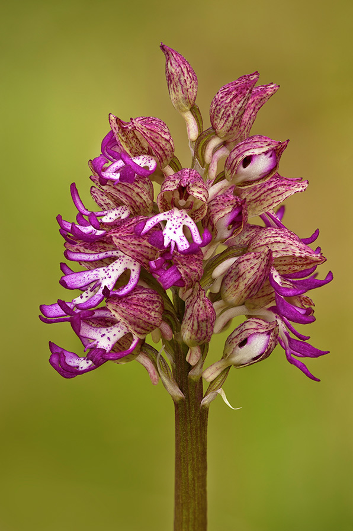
How much is the width of the orchid inflorescence near (x=188, y=242)?
(a) 4.9 cm
(b) 9.5 cm
(a) 4.9 cm
How much is the width of the flower bud near (x=179, y=80)?
0.5 cm
So how long's the flower bud near (x=179, y=80)?
1.2 cm
Give the 3D distance separating the individual orchid floret near (x=95, y=281) and the flower bud near (x=179, y=80).
(a) 5.3 cm
(b) 3.6 cm
(b) 3.6 cm
